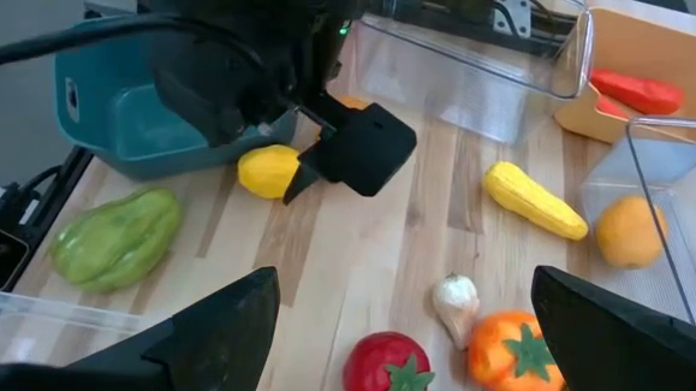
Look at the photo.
**Treating the image as a 2D array with row 0 at the bottom, is the garlic bulb at (454,294) in a higher-numbered row than the red tomato at (382,368)?**
Yes.

**Say the garlic bulb at (454,294) is blown rightward. Does it drift toward the edge or the middle of the image?**
The edge.

**In a top-to-bottom list of what's in the photo, would the garlic bulb at (454,294) be placed ahead of the red tomato at (382,368)?**
Yes.

**If this photo were flipped horizontally, which side would the garlic bulb at (454,294) be on, left or right?**
Left.

